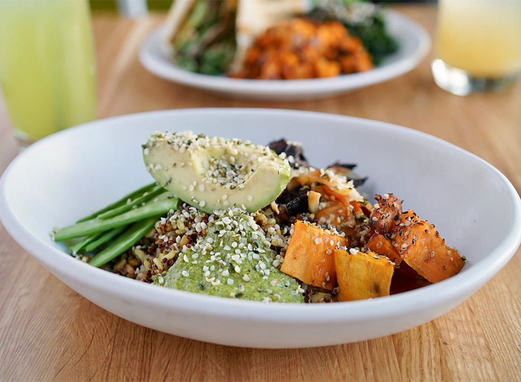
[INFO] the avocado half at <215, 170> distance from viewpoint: 409 mm
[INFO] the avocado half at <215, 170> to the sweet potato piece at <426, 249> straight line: 113 mm
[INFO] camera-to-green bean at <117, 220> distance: 407 mm
